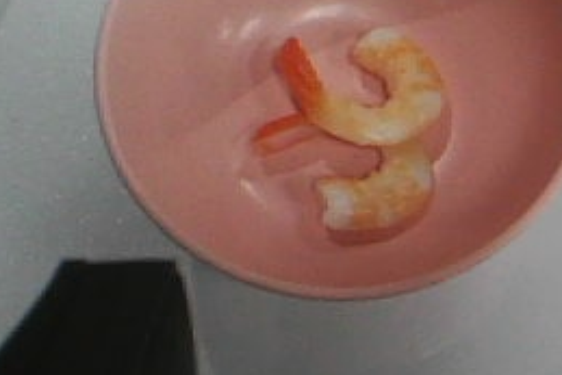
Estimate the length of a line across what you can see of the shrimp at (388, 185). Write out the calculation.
Actual size: about 3.7 cm
Opposite edges: (322, 219), (430, 165)
Size in pixels = sqrt((430 - 322)^2 + (219 - 165)^2) = 121 px
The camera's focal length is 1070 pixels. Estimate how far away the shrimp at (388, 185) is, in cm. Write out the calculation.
Distance from the camera = focal length * actual size / size in pixels = 1070 * 3.7 / 121 = 32.7 cm
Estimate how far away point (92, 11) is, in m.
0.361
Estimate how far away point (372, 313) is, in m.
0.320
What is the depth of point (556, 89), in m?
0.299
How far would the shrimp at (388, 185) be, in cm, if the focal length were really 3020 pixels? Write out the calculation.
Distance from the camera = focal length * actual size / size in pixels = 3020 * 3.7 / 121 = 92.3 cm
